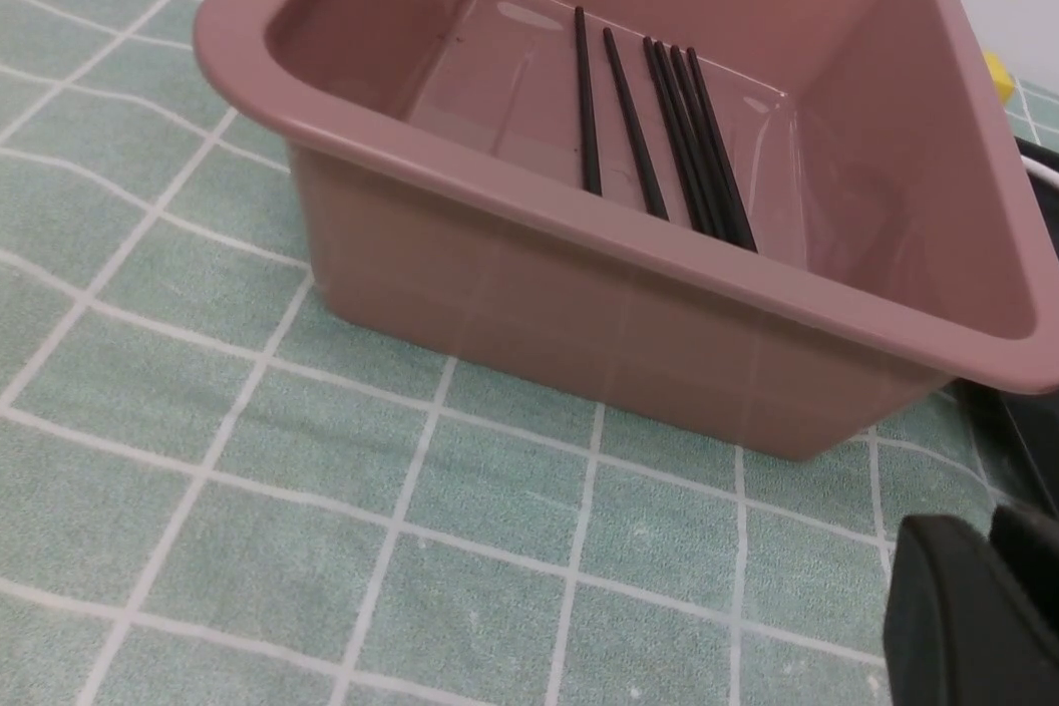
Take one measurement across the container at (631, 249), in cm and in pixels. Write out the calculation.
True size: about 20.9 cm
Edges: (305, 221), (1043, 221)
Apparent size = 1043 - 305 = 738 px
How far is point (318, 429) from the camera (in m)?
0.243
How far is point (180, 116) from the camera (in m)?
0.301
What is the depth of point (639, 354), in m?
0.251
